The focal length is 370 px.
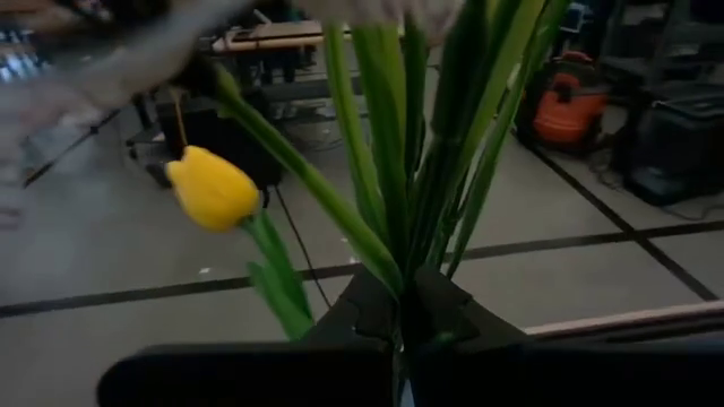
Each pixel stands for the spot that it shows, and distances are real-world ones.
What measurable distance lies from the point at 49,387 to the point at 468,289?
1.72 metres

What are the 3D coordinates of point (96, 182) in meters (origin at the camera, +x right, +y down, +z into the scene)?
(-1.949, -0.178, 2.639)

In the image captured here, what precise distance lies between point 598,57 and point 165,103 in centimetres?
385.5

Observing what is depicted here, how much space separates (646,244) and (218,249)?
2277mm

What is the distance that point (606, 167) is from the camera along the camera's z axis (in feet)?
8.59

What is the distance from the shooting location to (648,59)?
3.17 meters

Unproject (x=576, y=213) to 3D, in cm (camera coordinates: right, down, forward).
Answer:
(127.3, 3.7, 218.9)

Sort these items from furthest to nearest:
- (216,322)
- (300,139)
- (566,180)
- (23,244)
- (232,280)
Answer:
(300,139) → (566,180) → (23,244) → (232,280) → (216,322)

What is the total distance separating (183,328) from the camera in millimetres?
1538

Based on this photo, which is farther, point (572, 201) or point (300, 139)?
point (300, 139)

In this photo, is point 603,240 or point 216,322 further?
point 603,240

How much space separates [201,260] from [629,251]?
7.294ft

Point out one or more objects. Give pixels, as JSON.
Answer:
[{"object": "yellow tulip", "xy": [212, 188]}]

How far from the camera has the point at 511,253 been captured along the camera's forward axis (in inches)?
75.64

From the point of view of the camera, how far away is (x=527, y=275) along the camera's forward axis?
178.2 cm

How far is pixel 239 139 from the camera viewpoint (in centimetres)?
232.0

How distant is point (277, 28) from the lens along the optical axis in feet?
9.23

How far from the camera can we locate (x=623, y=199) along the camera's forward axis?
7.457ft
